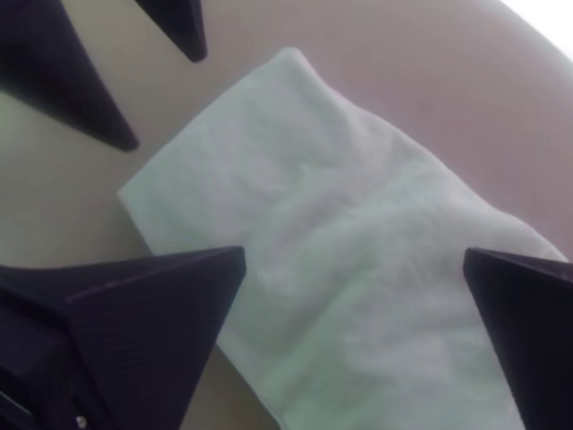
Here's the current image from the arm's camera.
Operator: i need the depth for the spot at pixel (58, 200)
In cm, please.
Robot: 25.1 cm.
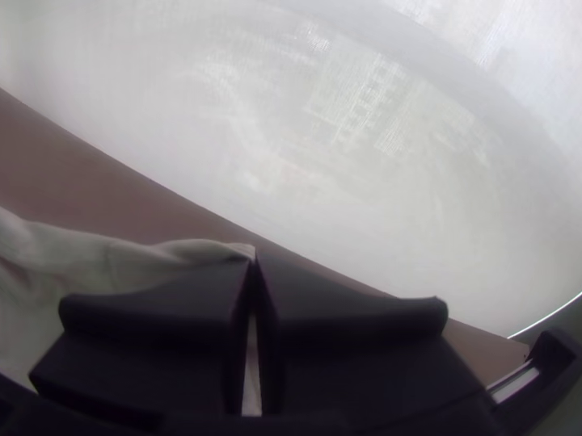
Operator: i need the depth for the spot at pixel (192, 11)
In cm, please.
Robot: 25.3 cm.
